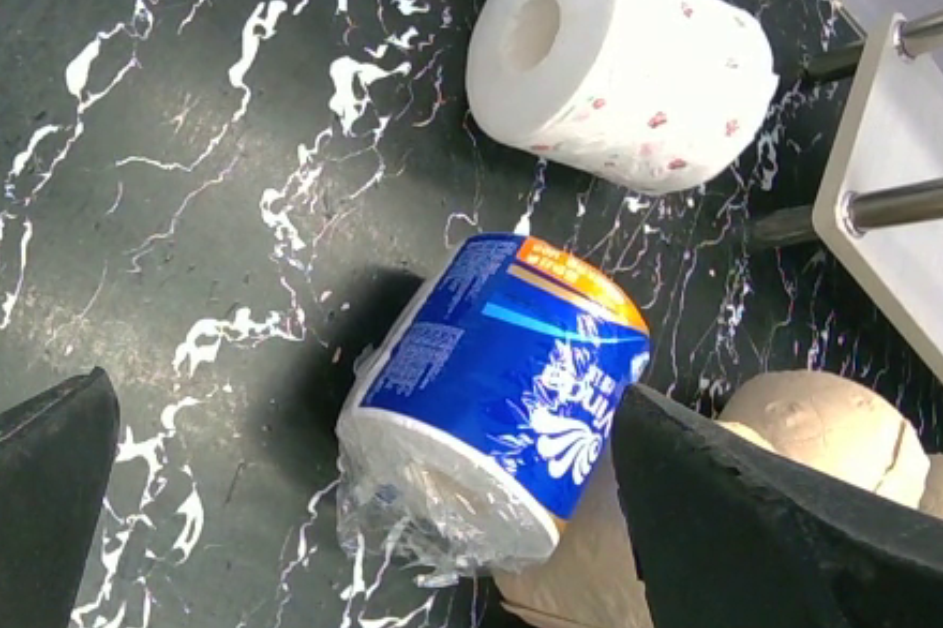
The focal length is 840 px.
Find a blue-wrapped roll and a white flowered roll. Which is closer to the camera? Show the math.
Blue-wrapped roll: at (502, 389), depth ≈ 32.4 cm
White flowered roll: at (620, 56), depth ≈ 37.5 cm
Depths: 32.4 < 37.5
Closer: blue-wrapped roll
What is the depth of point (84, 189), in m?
0.342
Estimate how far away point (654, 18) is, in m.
0.380
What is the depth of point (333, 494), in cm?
38.4
